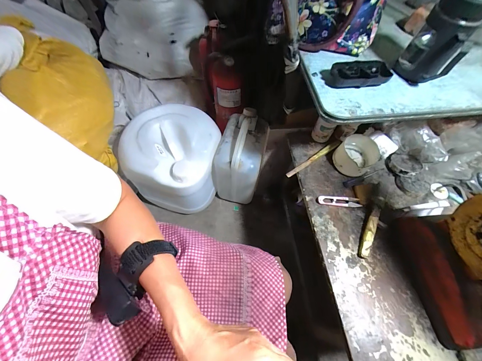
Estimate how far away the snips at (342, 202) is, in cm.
53.0
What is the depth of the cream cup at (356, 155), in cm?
55.5
